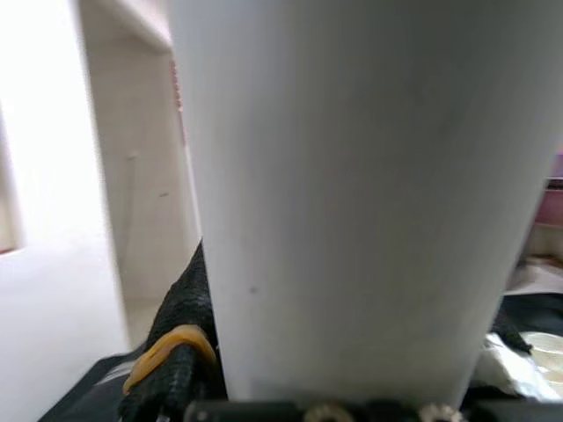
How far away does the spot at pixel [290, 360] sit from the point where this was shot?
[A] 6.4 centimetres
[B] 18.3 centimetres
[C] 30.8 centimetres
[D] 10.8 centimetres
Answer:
A
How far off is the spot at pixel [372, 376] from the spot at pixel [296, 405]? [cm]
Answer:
1.6 centimetres
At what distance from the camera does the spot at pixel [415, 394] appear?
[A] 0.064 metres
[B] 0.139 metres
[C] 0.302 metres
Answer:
A
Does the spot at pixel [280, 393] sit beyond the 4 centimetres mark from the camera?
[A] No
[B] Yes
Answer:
B
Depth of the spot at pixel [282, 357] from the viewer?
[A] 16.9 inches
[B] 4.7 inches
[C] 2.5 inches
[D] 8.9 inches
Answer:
C
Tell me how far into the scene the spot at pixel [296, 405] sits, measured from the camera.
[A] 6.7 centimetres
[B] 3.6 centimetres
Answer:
A
